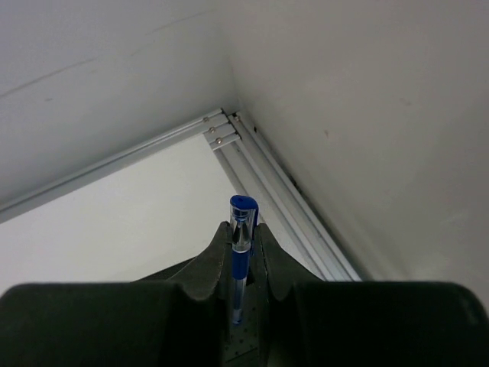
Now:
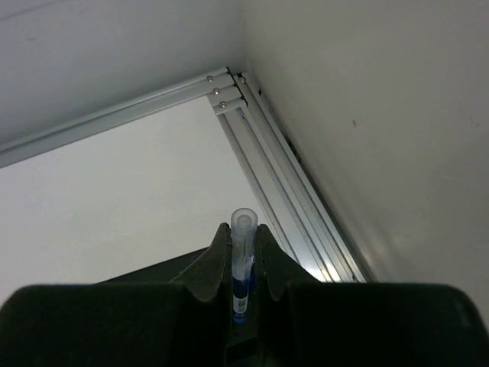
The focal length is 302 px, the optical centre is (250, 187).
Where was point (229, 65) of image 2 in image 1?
[223, 106]
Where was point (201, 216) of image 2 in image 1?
[201, 246]
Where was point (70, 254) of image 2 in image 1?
hidden
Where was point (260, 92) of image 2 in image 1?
[255, 129]
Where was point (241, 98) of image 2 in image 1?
[235, 133]
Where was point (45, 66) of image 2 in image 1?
[55, 121]
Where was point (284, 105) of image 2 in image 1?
[275, 133]
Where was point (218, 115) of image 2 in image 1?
[215, 151]
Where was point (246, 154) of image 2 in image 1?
[242, 183]
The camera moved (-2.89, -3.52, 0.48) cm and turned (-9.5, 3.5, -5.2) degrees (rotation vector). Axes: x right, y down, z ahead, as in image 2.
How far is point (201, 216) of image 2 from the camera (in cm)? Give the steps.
Match in image 1: (201, 246)
Lens distortion: small
Corrected for the turn = (201, 246) rotated by (9.5, -3.5, 5.2) degrees = (180, 190)
Parallax in y = 190 - 216 = -26 px
Pixels from centre = 190 - 187 = 3 px
Depth = (focal length · move down - pixels from centre · move ahead) / parallax = (302 · (-3.52) - 3 · 0.48) / (-26) = (-1063.04 - 1.44) / (-26) = -1064.48 / (-26) = 40.9 cm
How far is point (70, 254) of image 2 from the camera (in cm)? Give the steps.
Match in image 1: hidden, so can't triangulate
Estimated depth ≈ 38.2 cm
